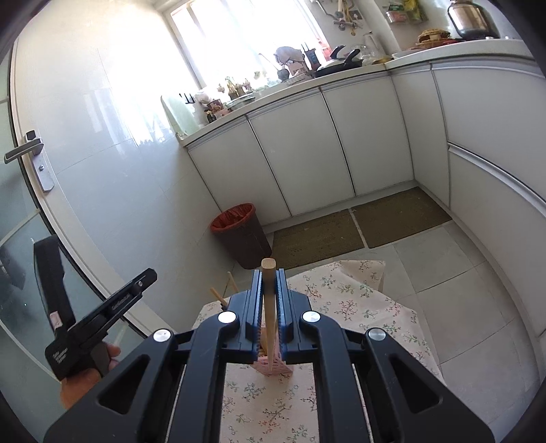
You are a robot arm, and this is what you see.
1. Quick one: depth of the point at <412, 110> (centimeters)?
about 72.2 centimeters
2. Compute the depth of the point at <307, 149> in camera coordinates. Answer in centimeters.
about 102.8 centimeters
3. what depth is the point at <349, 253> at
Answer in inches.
about 36.8 inches
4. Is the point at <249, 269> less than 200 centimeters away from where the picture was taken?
yes
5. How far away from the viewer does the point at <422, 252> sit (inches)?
about 28.2 inches
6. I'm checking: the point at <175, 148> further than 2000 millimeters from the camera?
no
